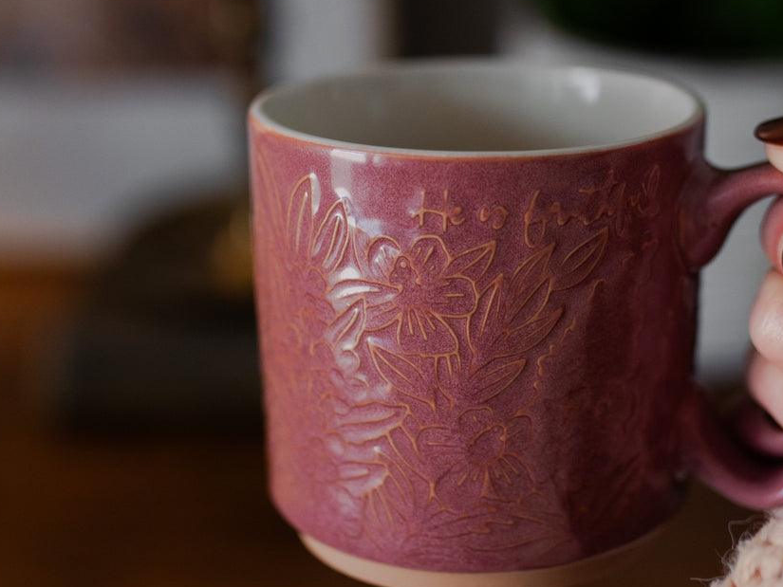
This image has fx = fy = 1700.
1. How far away does the point at column 532, row 363 sit from the point where this was shot?
300 mm.
2. Is the mug rim farther from the camera than the point at column 539, row 384?
Yes.
3. From the pink ceramic mug at column 491, row 318, how far is the mug rim at column 473, row 69?
81 mm.
4. How far is the pink ceramic mug at column 491, row 318 from where the picture was taken?
296 mm.
5. In three-dimensional space, how far apart are the point at column 343, row 212 and the point at column 474, row 273?
26 mm.
6. For this image, determine the depth of the point at column 343, row 212.
299 mm.
